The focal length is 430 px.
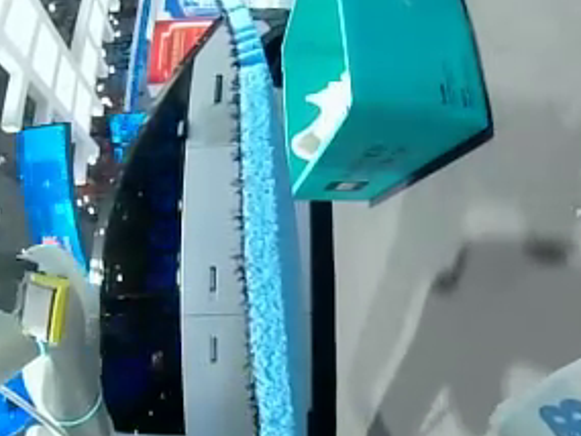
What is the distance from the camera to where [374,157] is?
19.10 inches

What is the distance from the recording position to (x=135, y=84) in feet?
22.506

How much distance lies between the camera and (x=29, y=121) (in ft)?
21.491

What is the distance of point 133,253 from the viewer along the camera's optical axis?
8.687 feet

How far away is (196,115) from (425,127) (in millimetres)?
2511

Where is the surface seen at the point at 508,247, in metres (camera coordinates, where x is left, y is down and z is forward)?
(-0.192, 0.020, 0.347)

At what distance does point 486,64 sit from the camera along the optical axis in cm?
37.2

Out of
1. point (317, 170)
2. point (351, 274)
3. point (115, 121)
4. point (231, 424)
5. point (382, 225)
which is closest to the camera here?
point (317, 170)

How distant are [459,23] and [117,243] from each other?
2.603 m

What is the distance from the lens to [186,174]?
8.705ft

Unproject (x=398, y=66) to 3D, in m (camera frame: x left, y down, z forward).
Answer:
(-0.095, -0.139, 0.365)

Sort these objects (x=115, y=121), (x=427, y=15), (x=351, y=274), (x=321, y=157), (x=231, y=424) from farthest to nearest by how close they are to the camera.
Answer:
(x=115, y=121), (x=231, y=424), (x=351, y=274), (x=321, y=157), (x=427, y=15)

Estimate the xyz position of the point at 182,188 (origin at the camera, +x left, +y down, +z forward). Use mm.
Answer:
(683, -200, 2697)

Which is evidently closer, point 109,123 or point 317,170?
point 317,170

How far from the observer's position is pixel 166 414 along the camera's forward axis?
2485 mm

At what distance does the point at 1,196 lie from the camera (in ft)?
19.378

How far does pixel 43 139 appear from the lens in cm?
615.9

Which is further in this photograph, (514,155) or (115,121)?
(115,121)

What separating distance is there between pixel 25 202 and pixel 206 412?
18.275 feet

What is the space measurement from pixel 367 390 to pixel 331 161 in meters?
0.436

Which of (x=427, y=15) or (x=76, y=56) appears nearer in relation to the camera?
(x=427, y=15)

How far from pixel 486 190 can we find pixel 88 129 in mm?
7622

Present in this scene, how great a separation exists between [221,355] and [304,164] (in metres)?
2.083
